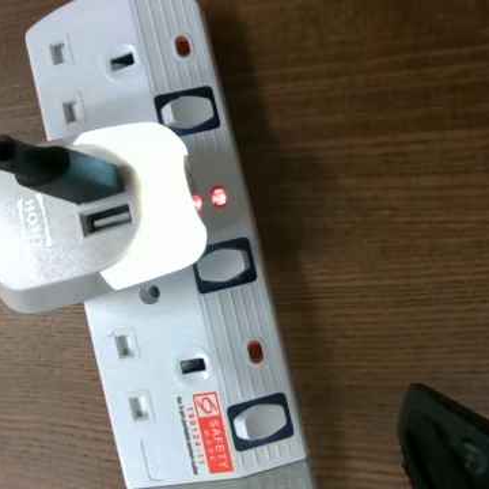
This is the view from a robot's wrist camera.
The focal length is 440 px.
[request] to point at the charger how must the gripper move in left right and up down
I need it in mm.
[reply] 30 mm left; 26 mm up
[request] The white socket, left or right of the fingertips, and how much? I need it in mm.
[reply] 6 mm left
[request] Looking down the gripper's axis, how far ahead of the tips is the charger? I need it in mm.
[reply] 41 mm
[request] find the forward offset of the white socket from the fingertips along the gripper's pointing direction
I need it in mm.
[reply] 45 mm
